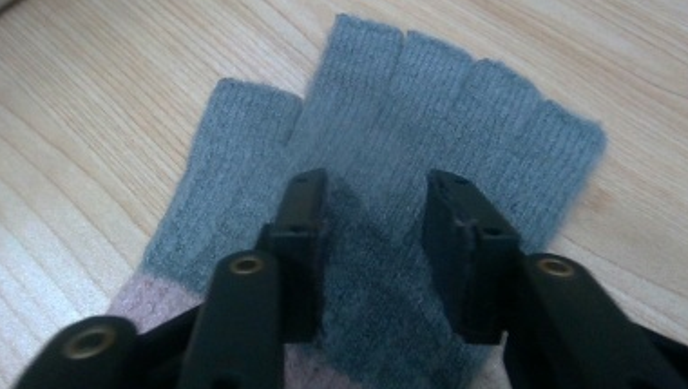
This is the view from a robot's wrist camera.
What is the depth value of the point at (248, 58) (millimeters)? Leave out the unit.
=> 136
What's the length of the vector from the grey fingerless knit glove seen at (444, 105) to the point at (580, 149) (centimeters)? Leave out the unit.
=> 4.8
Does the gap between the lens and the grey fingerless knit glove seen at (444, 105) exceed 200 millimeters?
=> No.
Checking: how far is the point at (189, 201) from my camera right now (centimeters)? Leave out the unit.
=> 10.7
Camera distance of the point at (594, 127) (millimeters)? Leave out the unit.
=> 128
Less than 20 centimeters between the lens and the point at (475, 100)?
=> Yes.
